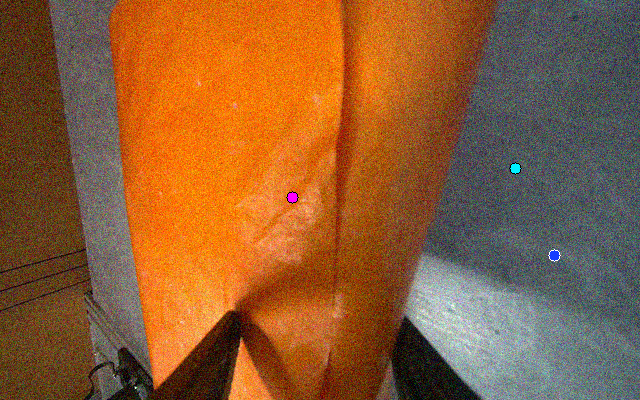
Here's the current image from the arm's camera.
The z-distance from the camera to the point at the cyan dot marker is 4 in.
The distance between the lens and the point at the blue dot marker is 4 in.
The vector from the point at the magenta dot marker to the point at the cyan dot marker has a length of 4 in.
